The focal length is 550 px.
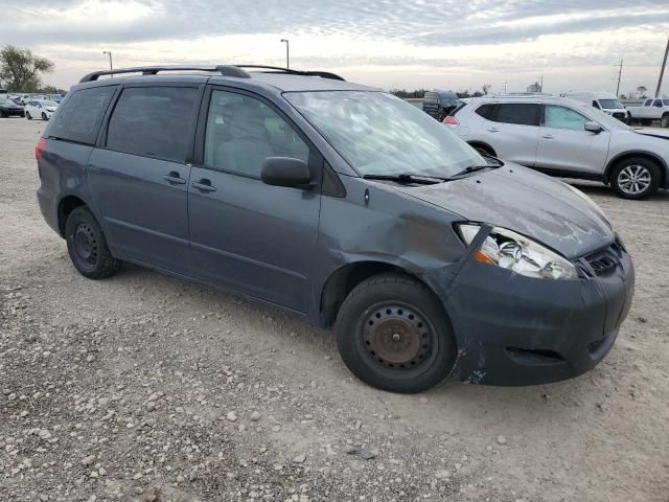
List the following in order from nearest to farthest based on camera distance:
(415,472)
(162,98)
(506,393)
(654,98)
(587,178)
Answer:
1. (415,472)
2. (506,393)
3. (162,98)
4. (587,178)
5. (654,98)

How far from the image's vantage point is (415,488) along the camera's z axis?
8.01ft

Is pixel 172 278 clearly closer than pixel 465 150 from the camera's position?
No

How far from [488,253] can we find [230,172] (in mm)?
1762

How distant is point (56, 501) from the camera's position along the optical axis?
7.70ft

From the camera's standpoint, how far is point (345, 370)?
11.1 feet

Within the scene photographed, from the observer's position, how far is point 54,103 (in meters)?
36.2

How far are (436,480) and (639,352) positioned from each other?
1.89m

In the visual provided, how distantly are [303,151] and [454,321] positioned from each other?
1.32 metres

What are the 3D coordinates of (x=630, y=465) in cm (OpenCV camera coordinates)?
(137, 99, 256)

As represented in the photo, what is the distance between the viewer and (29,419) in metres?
2.89

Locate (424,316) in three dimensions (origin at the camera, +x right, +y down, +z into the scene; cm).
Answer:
(47, 34, 288)

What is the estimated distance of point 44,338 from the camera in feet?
12.4

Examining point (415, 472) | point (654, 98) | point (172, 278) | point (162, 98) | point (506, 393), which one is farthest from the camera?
point (654, 98)

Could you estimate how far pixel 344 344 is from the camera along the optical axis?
3.17 metres

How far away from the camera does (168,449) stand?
8.75ft

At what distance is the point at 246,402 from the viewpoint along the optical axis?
3.06m

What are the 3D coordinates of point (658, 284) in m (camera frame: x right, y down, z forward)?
(2.76, 0.29, 4.74)

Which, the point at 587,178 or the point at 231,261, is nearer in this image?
the point at 231,261

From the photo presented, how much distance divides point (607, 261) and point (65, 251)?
495 centimetres

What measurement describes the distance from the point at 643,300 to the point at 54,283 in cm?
486

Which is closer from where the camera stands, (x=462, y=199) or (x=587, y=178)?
(x=462, y=199)

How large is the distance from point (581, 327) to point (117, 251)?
345 cm
